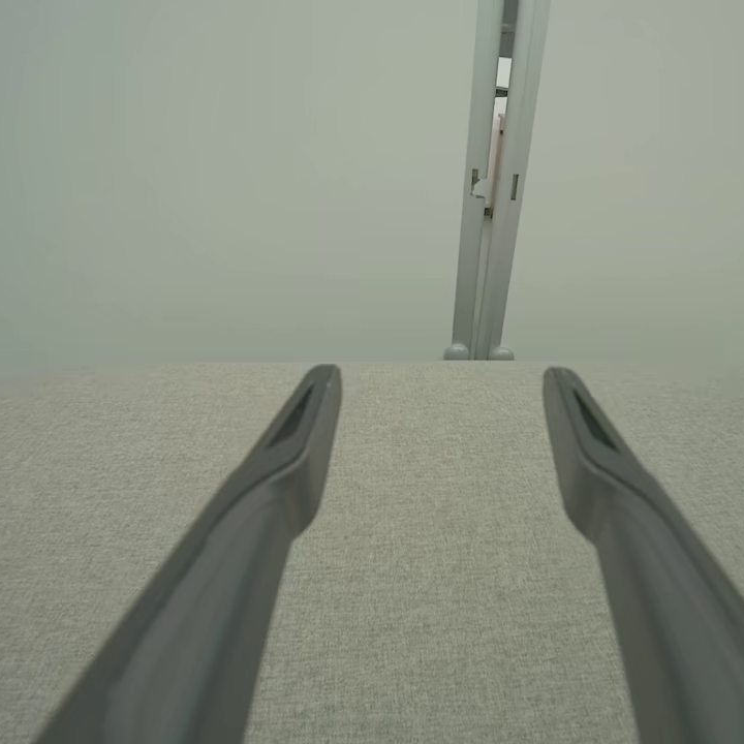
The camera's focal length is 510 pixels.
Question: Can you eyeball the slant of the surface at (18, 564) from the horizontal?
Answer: 0°

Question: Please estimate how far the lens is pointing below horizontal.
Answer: 30°

